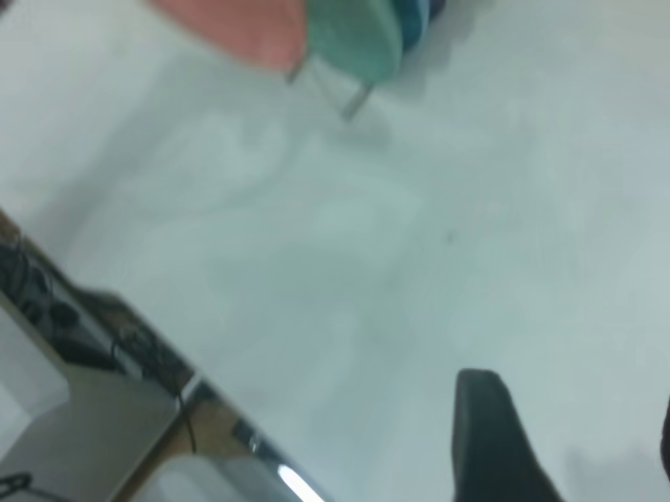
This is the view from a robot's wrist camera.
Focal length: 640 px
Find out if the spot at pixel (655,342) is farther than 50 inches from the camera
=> No
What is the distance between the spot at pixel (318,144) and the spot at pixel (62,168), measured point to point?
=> Straight-line distance, the spot at pixel (318,144) to the spot at pixel (62,168): 13 inches.
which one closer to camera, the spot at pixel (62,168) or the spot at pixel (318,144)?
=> For the spot at pixel (62,168) versus the spot at pixel (318,144), closer to the camera is the spot at pixel (318,144).
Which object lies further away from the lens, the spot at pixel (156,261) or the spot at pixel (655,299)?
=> Seen from the camera, of the spot at pixel (156,261) and the spot at pixel (655,299) the further one is the spot at pixel (156,261).
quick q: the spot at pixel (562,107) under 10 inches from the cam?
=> No
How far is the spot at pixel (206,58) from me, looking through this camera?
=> The spot at pixel (206,58) sits 29 inches from the camera.
